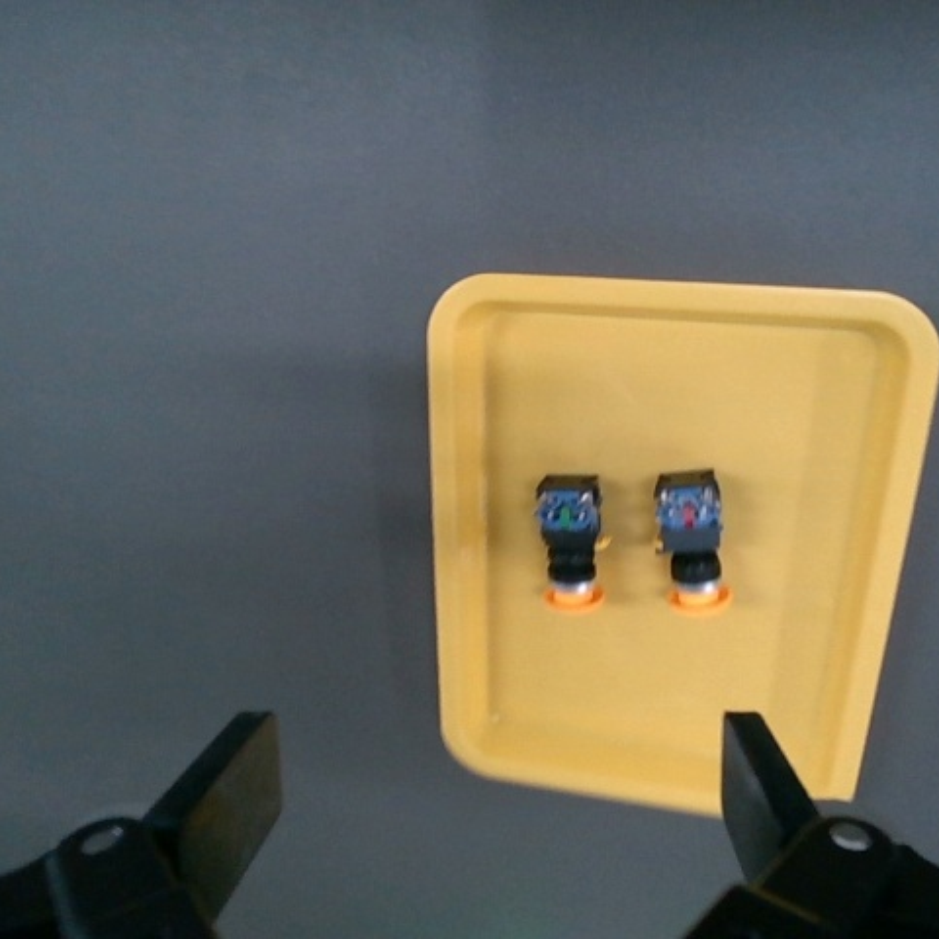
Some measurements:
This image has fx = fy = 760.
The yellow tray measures 10 inches across.
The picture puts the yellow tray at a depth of 16 inches.
